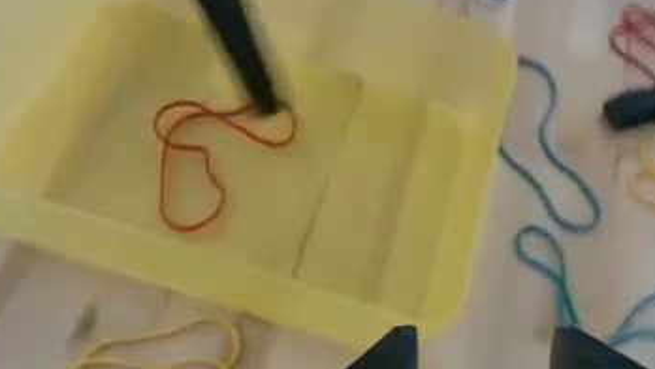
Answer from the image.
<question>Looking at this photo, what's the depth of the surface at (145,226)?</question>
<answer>32.5cm</answer>
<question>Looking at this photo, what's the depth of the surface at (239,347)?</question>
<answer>29.7cm</answer>
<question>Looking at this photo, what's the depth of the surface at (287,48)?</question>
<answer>39.9cm</answer>
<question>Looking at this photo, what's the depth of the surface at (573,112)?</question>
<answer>40.8cm</answer>
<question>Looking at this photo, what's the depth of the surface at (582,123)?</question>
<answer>40.4cm</answer>
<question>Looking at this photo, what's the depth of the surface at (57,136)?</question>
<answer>34.9cm</answer>
